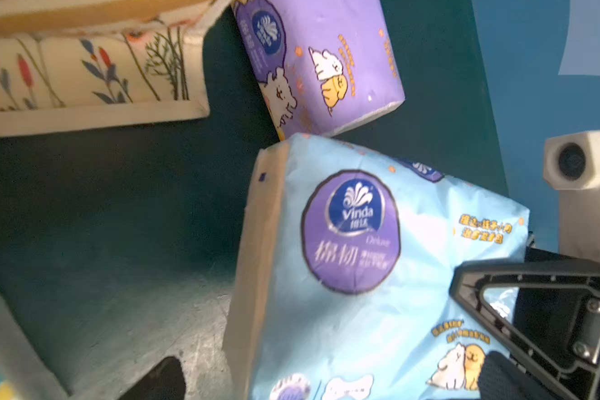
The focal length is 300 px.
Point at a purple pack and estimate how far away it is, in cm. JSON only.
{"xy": [307, 9], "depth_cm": 18.3}
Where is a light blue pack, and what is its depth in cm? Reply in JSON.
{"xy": [350, 332], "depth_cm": 11.9}
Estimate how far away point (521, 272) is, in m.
0.15
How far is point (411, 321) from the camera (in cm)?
13.3
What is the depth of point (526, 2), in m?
0.41
